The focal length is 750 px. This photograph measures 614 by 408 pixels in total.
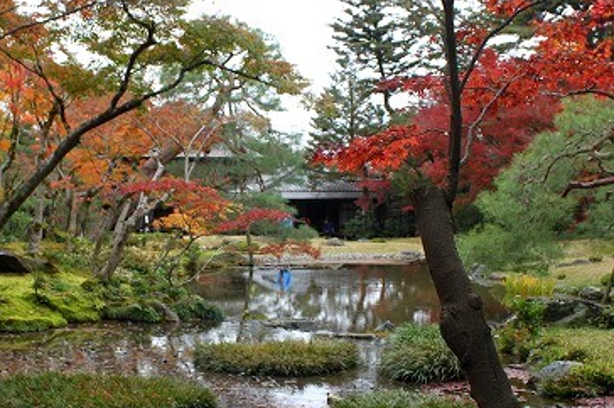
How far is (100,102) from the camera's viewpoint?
19539 mm

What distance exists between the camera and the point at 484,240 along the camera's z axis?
1857 centimetres

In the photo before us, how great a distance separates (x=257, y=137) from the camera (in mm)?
30658

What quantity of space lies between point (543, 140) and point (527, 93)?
961 centimetres

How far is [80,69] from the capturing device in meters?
13.8

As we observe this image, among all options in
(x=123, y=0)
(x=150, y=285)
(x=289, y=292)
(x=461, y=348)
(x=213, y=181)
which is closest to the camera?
(x=461, y=348)

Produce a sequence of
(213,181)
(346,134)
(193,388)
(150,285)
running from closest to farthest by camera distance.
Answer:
1. (193,388)
2. (150,285)
3. (213,181)
4. (346,134)

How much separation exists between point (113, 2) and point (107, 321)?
7471 millimetres

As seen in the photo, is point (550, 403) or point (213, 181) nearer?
point (550, 403)

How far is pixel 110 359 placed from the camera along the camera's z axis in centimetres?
1170

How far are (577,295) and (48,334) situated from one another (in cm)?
1212

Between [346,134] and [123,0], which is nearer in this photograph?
[123,0]

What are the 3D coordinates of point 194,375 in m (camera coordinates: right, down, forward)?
(-1.66, 2.54, 10.94)

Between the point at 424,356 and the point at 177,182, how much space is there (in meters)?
8.22

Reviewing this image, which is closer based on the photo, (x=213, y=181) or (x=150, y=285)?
(x=150, y=285)

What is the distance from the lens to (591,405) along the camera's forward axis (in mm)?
9448

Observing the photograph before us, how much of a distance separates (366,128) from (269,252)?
59.8ft

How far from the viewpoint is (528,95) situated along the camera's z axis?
9.24 meters

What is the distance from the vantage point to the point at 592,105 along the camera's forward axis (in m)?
18.8

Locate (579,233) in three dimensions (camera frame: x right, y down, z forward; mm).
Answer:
(7270, 809, 20999)

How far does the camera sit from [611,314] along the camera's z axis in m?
15.1

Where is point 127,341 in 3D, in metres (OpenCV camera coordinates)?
(-3.38, 2.59, 13.81)

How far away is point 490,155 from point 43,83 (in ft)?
56.1
